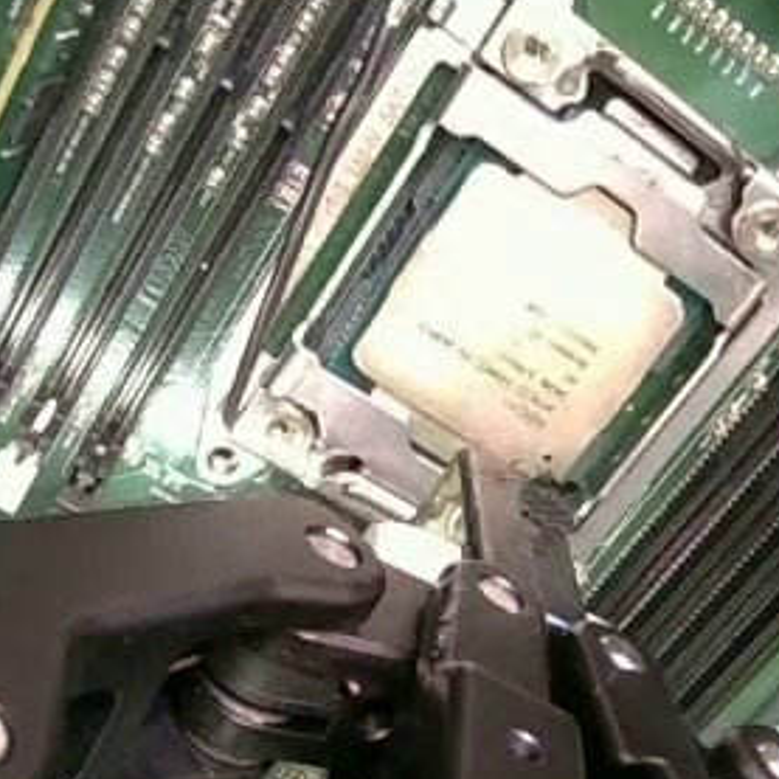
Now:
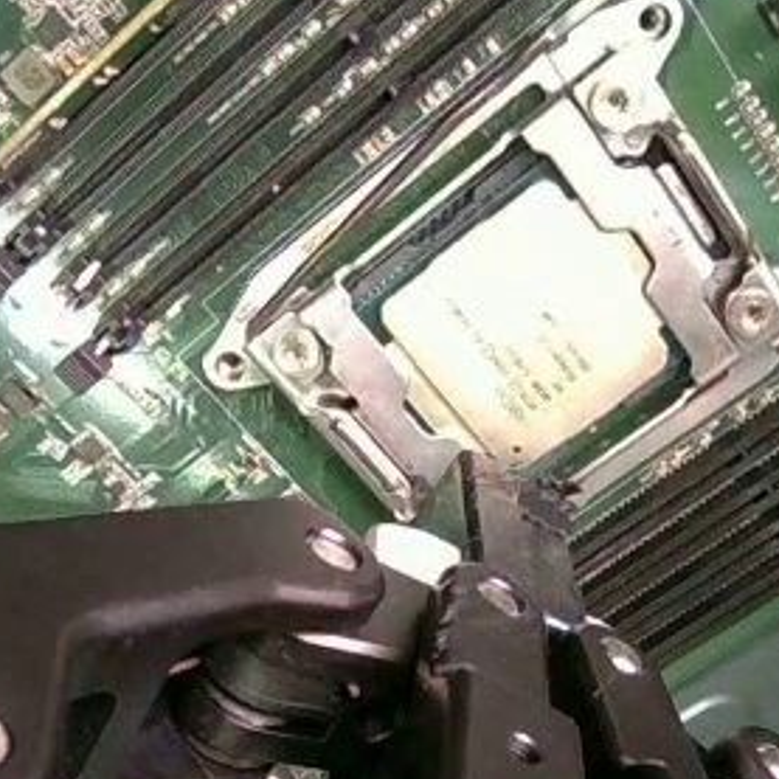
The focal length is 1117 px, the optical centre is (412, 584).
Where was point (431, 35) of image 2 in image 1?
[309, 50]
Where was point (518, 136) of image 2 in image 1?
[438, 125]
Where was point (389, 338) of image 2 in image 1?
[372, 384]
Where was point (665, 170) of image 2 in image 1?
[614, 106]
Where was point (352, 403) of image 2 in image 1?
[357, 462]
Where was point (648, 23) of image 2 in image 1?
out of view
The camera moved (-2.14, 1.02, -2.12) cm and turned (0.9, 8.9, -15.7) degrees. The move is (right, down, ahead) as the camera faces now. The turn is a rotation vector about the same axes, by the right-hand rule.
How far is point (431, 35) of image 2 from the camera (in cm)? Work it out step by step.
In image 1: (309, 50)
Lens distortion: small
Corrected for the turn = (309, 50) rotated by (-0.9, -8.9, 15.7) degrees = (283, 31)
Parallax in x = 283 - 431 = -148 px
Pixels from centre = 283 - 412 = -129 px
Depth = (focal length · move right - pixels from centre · move ahead) / parallax = (1117 · (-2.14) - (-129) · (-2.12)) / (-148) = (-2390.38 - 273.48) / (-148) = -2663.86 / (-148) = 18.0 cm
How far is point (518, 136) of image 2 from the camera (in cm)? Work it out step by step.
In image 1: (438, 125)
Lens distortion: small
Corrected for the turn = (438, 125) rotated by (-0.9, -8.9, 15.7) degrees = (387, 146)
Parallax in x = 387 - 518 = -131 px
Pixels from centre = 387 - 412 = -25 px
Depth = (focal length · move right - pixels from centre · move ahead) / parallax = (1117 · (-2.14) - (-25) · (-2.12)) / (-131) = (-2390.38 - 53) / (-131) = -2443.38 / (-131) = 18.7 cm
